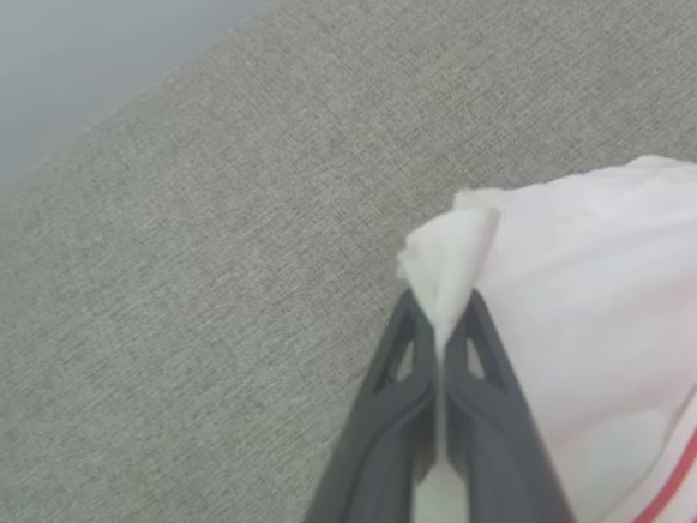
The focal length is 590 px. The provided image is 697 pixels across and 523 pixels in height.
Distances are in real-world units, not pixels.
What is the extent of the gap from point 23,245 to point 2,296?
0.02m

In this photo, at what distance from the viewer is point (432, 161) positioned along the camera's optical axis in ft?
0.65

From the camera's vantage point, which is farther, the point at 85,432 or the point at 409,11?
the point at 409,11

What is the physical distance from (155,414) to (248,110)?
0.11 metres

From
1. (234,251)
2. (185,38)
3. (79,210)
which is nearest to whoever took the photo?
(234,251)

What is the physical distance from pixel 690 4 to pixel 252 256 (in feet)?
0.59

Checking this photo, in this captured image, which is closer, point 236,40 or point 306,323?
point 306,323

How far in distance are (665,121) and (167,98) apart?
7.42 inches

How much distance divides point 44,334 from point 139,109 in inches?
3.66

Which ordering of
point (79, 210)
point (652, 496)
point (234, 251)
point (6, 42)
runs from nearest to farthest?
point (652, 496)
point (234, 251)
point (79, 210)
point (6, 42)

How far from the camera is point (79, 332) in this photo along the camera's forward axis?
213mm

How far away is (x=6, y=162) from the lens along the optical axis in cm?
39.4

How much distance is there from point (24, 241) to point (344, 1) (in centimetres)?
15.2

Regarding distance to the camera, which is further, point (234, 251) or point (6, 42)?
point (6, 42)

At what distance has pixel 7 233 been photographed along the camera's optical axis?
244mm

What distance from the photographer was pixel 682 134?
0.17 meters

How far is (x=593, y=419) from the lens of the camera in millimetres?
155

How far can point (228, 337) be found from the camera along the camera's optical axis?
0.20 m

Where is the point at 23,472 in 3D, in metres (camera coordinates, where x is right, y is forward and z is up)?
(-0.098, 0.199, -0.065)

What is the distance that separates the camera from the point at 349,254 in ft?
0.63

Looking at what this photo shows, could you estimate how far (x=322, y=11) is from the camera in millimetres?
242

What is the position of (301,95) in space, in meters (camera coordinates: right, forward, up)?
(-0.016, 0.227, 0.062)

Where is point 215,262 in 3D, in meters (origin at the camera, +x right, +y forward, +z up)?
(-0.043, 0.208, 0.000)
